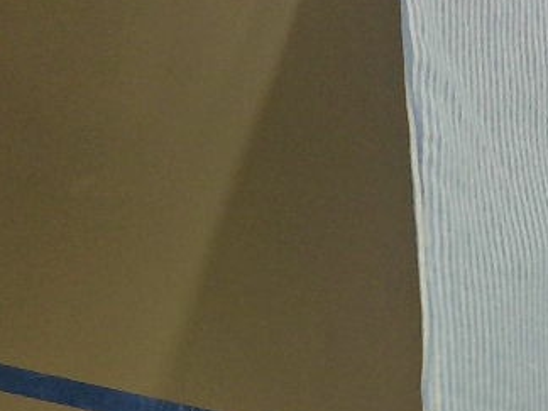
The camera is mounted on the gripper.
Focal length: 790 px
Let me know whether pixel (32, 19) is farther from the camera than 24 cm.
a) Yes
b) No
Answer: a)
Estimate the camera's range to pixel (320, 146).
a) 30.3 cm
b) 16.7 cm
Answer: a)
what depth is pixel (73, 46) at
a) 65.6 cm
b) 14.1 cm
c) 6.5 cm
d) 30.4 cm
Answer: d)
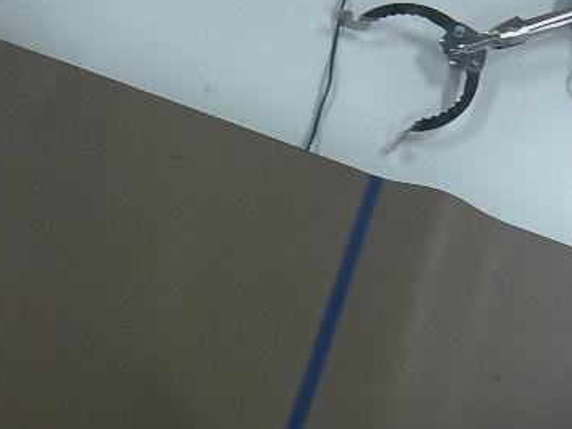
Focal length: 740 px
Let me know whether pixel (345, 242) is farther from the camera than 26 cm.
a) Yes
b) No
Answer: a)
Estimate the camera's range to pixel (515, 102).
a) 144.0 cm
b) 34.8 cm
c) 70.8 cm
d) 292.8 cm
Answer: c)
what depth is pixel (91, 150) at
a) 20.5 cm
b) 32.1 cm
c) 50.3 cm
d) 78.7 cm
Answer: c)
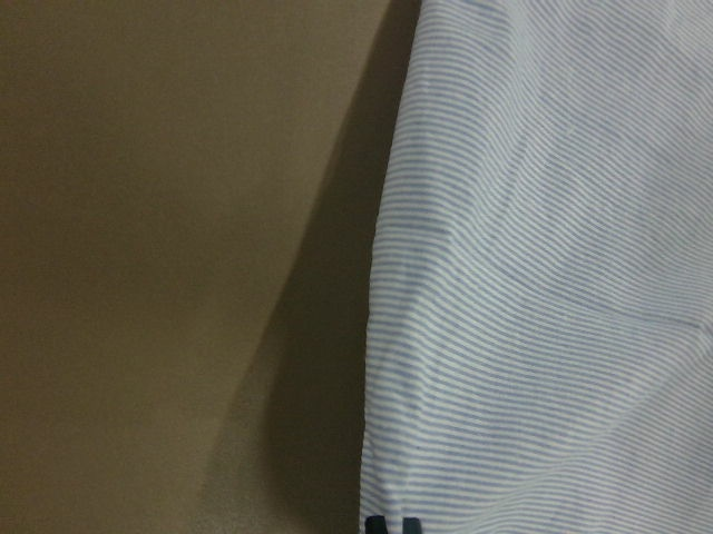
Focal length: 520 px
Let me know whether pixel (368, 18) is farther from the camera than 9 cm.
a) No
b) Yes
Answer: b)
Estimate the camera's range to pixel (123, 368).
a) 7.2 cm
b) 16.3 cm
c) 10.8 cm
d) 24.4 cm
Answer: b)
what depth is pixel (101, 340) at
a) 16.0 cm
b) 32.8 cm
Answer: a)
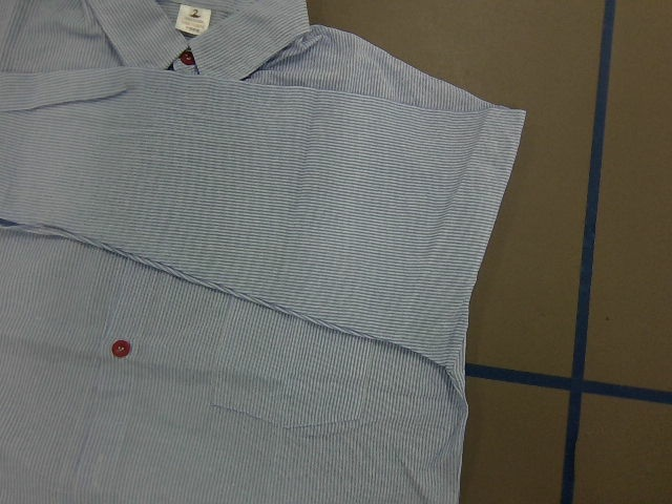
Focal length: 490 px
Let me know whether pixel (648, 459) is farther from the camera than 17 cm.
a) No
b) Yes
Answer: b)
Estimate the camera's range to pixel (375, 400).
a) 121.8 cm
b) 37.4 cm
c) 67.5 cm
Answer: b)
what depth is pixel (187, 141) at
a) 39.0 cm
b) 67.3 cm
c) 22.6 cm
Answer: a)
